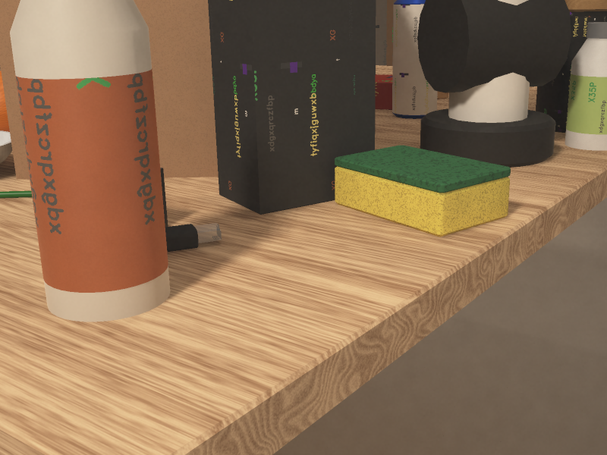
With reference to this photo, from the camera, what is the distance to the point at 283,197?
20.69 inches

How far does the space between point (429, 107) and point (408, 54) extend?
2.63 inches

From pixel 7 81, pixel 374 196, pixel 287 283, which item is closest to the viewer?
pixel 287 283

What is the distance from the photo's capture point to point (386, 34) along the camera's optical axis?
11.516 ft

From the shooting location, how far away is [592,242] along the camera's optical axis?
2.61 m

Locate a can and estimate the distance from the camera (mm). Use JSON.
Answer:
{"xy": [407, 65], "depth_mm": 861}

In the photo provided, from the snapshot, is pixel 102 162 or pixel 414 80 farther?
pixel 414 80

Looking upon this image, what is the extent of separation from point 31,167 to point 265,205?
0.656 ft

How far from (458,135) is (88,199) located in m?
0.38

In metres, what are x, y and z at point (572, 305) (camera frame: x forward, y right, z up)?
(2.106, 0.755, -0.218)

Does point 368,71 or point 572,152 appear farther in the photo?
point 572,152

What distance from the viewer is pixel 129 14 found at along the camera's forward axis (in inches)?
13.12

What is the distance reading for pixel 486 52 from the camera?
61.2cm

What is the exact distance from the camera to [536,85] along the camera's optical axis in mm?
671

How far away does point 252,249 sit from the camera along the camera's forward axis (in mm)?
450

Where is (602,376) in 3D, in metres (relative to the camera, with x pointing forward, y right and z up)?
(1.722, 0.685, -0.342)

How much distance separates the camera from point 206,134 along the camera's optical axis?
0.62 m

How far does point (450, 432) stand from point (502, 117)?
3.349 ft
